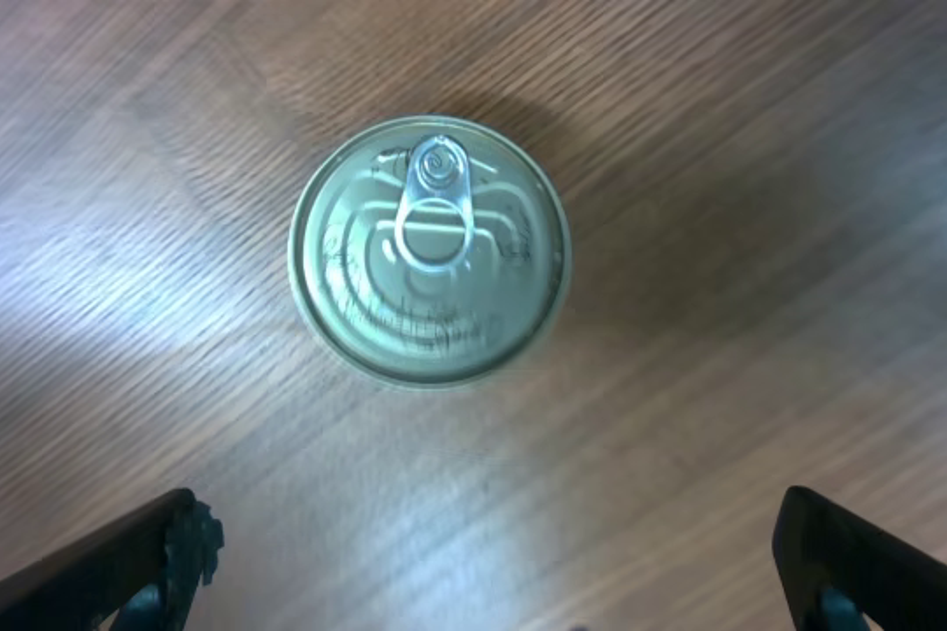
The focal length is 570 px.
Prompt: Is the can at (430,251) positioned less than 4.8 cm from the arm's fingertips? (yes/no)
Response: no

